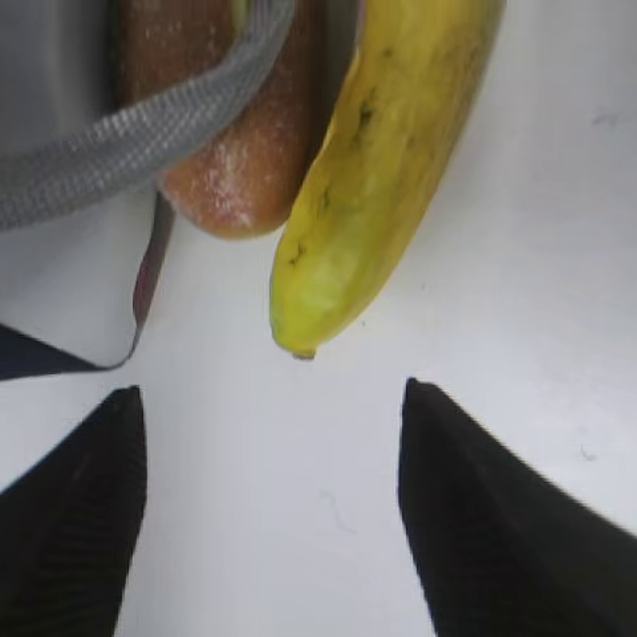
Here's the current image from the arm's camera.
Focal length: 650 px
Query: Which horizontal direction does the bread take toward the banana in this image, right or left? Format: JSON
Result: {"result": "right"}
Query: Does a 20 centimetres forward stroke of the gripper leave the fingertips short of the bread? Format: JSON
Result: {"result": false}
